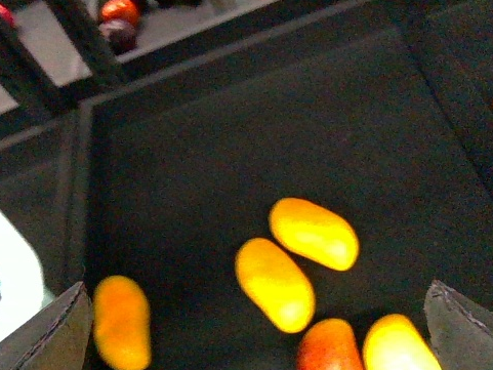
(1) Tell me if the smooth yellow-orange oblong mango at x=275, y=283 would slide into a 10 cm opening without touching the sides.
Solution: Yes
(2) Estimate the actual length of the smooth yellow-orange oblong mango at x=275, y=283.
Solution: 11.4 cm
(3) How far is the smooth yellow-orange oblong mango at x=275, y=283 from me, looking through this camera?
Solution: 44.8 cm
